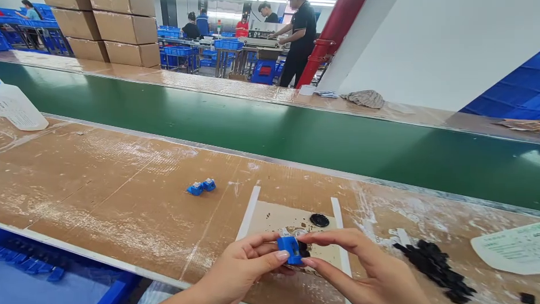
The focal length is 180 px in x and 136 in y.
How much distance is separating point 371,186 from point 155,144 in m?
0.608

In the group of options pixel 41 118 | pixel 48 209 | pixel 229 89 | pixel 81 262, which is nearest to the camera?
pixel 48 209

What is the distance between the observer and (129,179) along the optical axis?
34.9 cm

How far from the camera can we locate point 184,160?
0.452 meters

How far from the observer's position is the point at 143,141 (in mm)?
486

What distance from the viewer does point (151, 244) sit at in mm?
245

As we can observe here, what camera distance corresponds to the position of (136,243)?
0.238 metres

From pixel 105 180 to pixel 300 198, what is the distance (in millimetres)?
452

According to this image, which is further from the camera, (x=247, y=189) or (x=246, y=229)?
(x=247, y=189)

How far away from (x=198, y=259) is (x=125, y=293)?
0.284 meters

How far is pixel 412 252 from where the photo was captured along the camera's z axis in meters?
0.386

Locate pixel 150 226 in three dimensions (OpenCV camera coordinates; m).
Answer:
(-0.210, 0.177, 0.269)

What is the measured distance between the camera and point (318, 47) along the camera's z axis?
1.824m

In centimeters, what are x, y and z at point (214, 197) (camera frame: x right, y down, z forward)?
(-11.8, 12.9, 37.2)

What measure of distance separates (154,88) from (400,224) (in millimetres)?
2308

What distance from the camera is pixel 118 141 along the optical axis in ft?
1.503

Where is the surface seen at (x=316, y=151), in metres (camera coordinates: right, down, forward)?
(0.387, 0.006, 1.810)

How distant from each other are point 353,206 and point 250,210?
0.778 ft

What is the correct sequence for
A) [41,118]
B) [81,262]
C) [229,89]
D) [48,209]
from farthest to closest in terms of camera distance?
1. [229,89]
2. [41,118]
3. [81,262]
4. [48,209]

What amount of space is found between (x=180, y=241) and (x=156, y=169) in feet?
0.773

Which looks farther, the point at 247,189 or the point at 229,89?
the point at 229,89

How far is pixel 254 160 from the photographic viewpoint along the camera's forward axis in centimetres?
52.3
